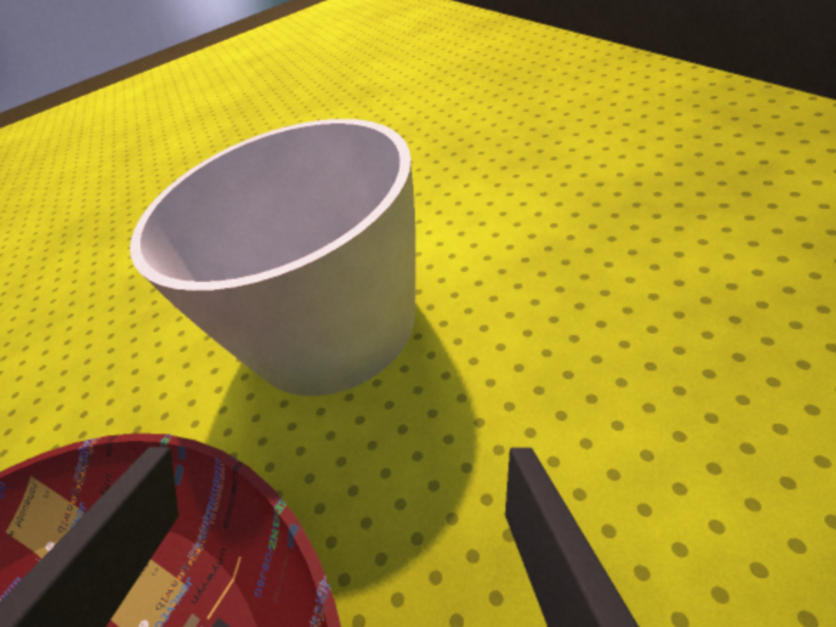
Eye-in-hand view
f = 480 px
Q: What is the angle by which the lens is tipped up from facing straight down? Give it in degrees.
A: around 46 degrees
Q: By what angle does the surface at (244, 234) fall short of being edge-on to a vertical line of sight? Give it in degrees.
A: around 10 degrees
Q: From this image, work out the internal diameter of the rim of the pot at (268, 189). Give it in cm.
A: around 9.7 centimetres
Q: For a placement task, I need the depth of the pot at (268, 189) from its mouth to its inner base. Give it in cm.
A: around 6.9 centimetres
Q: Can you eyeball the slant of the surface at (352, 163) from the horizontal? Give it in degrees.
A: around 82 degrees
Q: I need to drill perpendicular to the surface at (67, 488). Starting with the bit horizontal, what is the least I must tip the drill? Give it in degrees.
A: around 53 degrees
